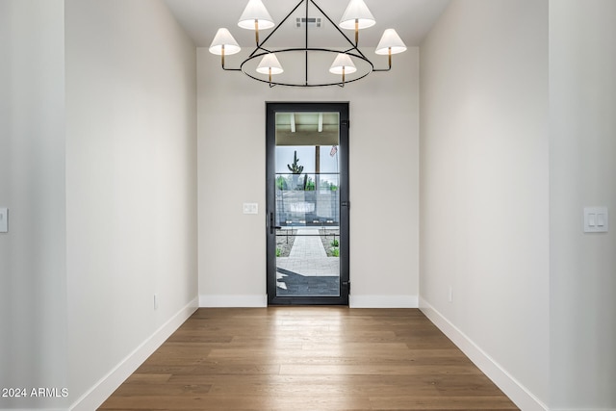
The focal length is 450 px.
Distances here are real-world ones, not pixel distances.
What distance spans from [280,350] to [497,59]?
8.22 ft

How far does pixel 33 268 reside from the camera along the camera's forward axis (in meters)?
2.18

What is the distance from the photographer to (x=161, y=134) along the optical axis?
3641 millimetres

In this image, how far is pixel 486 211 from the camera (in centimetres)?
296

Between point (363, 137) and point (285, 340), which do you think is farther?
point (363, 137)

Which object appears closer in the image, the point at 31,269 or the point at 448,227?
the point at 31,269

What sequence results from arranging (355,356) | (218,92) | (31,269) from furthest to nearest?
(218,92) → (355,356) → (31,269)

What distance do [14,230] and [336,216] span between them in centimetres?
326

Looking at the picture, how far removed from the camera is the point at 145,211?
329 cm

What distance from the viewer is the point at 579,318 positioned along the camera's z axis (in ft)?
7.22

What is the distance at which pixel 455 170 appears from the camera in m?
3.59

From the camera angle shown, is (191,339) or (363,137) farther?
(363,137)

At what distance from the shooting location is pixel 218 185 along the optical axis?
490 cm

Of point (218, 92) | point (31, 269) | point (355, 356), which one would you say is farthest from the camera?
point (218, 92)

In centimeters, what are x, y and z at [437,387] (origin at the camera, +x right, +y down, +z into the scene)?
(79, 110, 276)

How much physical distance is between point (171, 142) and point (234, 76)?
1337mm

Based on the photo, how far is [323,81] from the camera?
192 inches

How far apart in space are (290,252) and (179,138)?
1.71 metres

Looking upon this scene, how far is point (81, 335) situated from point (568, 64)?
2769 millimetres

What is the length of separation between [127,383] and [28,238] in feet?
3.84

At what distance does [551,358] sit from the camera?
86.4 inches

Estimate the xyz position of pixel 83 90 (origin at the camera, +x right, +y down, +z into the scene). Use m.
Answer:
(-1.16, -0.59, 2.35)

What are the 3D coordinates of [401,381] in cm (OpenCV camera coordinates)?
(59, 110, 285)
